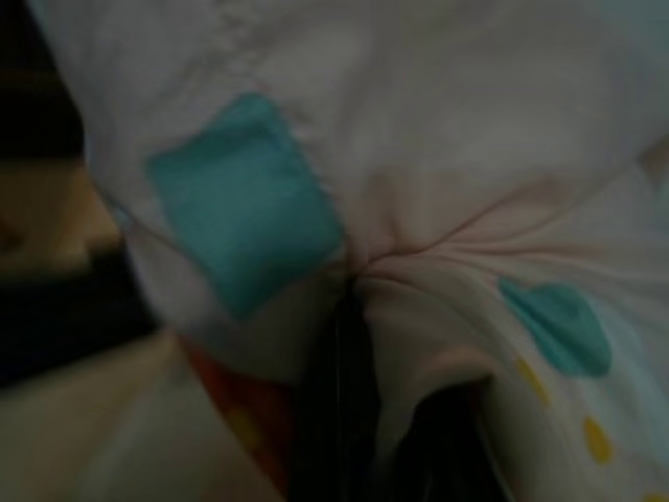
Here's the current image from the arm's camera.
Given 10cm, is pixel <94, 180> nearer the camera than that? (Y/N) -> Y
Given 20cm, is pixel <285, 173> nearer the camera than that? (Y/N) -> Y
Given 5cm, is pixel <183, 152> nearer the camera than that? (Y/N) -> N
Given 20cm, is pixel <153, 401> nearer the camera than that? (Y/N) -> Y
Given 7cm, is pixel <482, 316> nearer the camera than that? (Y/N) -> N
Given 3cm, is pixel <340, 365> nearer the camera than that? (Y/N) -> N
